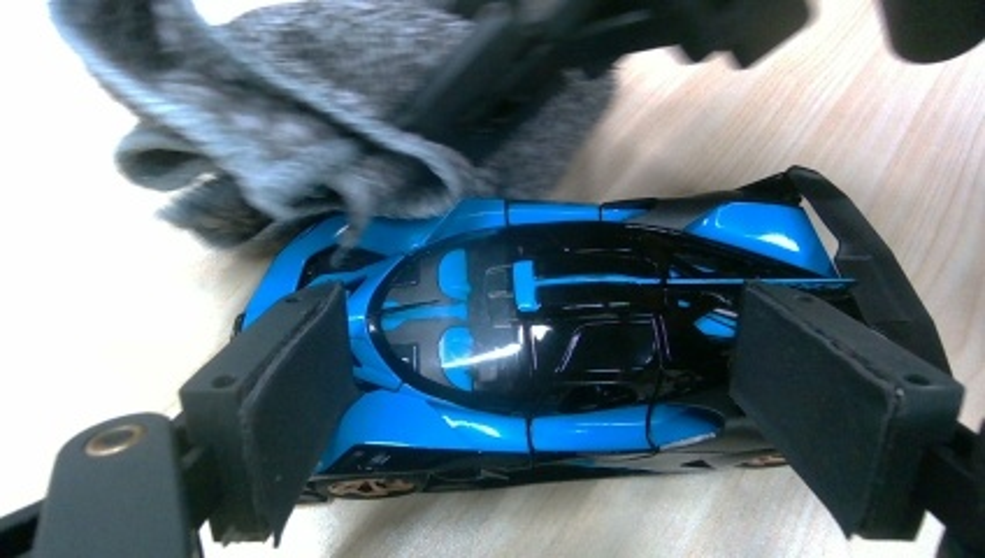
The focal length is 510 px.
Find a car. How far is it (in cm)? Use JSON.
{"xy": [544, 312], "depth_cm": 10.0}
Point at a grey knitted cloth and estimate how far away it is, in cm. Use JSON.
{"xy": [265, 96], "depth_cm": 9.3}
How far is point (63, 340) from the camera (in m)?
0.121
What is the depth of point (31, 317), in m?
0.123
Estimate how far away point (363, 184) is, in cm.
10.0
